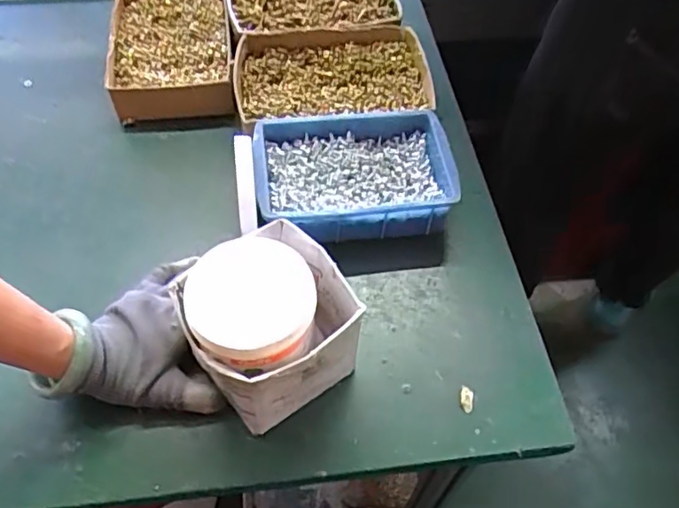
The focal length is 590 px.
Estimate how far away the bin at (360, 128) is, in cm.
62.6
